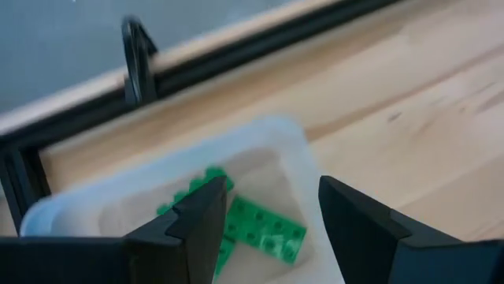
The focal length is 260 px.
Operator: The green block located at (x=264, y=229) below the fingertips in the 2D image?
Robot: yes
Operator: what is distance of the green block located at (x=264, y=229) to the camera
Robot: approximately 200 mm
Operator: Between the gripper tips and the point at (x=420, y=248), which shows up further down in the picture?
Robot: the point at (x=420, y=248)
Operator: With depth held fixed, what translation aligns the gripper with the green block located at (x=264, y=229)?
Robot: left: 2 mm, then down: 76 mm
